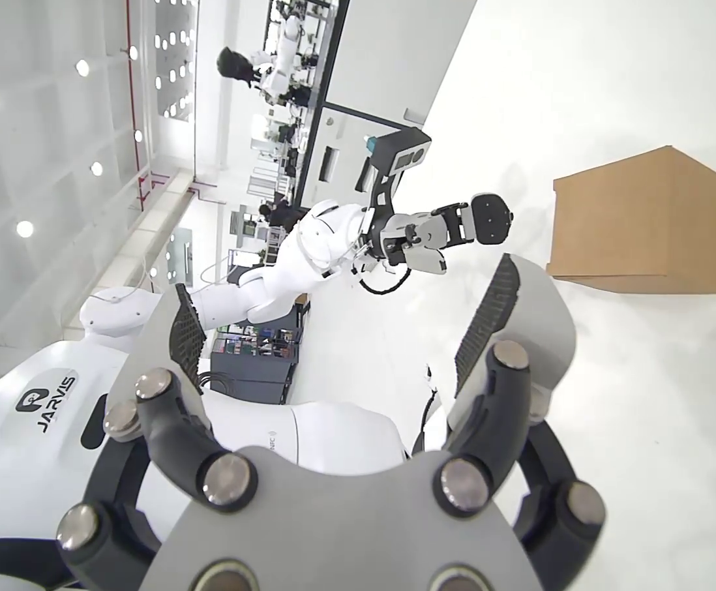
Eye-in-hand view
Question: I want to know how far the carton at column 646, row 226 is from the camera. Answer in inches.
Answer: 7.4 inches

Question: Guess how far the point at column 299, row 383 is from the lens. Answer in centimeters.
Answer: 553.7 centimeters

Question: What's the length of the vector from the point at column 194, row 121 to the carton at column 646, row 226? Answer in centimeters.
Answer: 736.2 centimeters

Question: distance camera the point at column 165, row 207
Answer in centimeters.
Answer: 587.3 centimeters

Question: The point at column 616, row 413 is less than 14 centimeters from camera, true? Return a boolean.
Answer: false

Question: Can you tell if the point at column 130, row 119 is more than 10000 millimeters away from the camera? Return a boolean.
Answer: false

